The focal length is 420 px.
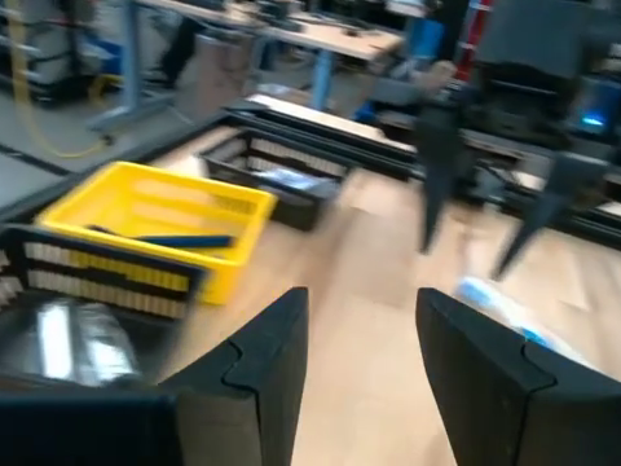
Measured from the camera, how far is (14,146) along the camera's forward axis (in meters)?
2.19

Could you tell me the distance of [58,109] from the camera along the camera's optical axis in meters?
2.65

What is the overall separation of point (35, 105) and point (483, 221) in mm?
2960

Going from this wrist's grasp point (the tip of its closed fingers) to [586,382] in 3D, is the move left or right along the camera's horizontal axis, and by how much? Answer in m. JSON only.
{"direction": "right", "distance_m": 0.025}

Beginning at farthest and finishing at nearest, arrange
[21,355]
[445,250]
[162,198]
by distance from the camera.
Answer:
1. [445,250]
2. [162,198]
3. [21,355]

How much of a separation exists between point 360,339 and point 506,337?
274 mm

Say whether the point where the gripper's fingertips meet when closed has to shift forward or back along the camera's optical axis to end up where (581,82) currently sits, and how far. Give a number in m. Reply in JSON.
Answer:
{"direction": "forward", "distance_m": 0.094}

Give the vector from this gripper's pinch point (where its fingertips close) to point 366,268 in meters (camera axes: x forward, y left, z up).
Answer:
(0.311, -0.042, -0.016)

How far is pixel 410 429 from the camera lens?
280 mm

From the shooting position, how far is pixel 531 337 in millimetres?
359

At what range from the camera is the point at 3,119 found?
7.993ft

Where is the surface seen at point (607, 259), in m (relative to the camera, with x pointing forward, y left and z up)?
(0.513, -0.377, -0.034)

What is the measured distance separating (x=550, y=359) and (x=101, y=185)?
38.7 cm

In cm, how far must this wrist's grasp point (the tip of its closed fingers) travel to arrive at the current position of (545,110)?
19.4

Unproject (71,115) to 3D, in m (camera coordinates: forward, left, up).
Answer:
(2.609, 1.457, 0.716)

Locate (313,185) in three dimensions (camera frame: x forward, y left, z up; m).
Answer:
(0.486, -0.004, 0.055)

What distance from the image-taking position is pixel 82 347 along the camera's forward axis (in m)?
0.28

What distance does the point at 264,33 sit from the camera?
1795mm

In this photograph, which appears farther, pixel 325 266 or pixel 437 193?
pixel 325 266

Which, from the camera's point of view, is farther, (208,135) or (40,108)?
(40,108)

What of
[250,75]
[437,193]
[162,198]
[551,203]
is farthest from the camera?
[250,75]

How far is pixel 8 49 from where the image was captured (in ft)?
8.50

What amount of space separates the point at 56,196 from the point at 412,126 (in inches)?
13.33

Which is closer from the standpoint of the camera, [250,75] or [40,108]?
[250,75]

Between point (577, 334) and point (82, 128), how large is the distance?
2.72m

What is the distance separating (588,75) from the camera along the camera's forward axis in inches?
8.08

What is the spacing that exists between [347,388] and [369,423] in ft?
0.10
